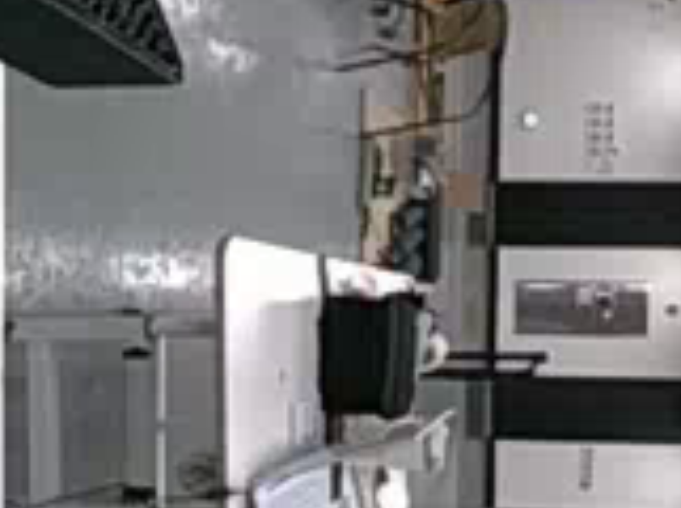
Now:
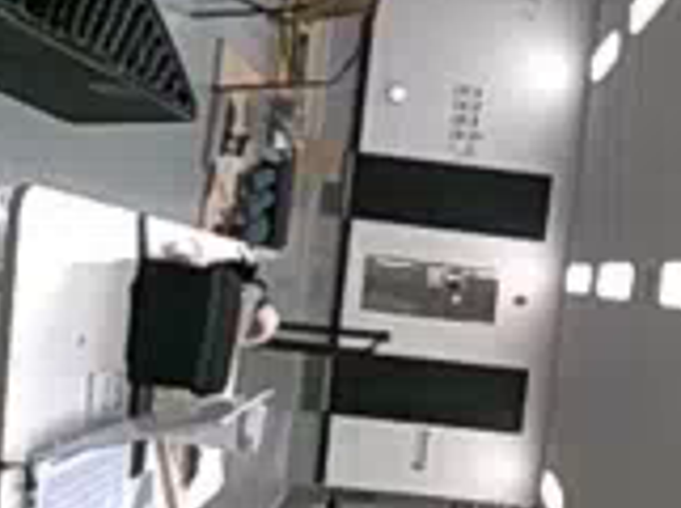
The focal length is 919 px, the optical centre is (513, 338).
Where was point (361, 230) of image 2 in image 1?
[508, 257]
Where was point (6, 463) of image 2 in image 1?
[231, 490]
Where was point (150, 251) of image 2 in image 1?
[330, 289]
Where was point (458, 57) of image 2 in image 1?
[587, 76]
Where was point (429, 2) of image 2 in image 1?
[554, 25]
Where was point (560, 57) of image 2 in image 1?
out of view
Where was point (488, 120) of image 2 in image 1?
[622, 134]
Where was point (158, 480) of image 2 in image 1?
[354, 504]
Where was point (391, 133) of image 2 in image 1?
[527, 158]
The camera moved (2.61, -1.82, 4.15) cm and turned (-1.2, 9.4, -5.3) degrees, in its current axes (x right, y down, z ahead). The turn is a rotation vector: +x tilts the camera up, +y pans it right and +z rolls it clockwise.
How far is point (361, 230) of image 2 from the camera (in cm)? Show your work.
In image 1: (508, 257)
Lens distortion: small
Corrected for the turn = (508, 257) rotated by (1.2, -9.4, 5.3) degrees = (364, 229)
Parallax in x = 364 - 361 = 3 px, too small to triangulate
Depth ~ 809.5 cm
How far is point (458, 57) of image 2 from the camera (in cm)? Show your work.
In image 1: (587, 76)
Lens distortion: small
Corrected for the turn = (587, 76) rotated by (1.2, -9.4, 5.3) degrees = (461, 57)
Parallax in x = 461 - 458 = 3 px, too small to triangulate
Depth ~ 815.5 cm
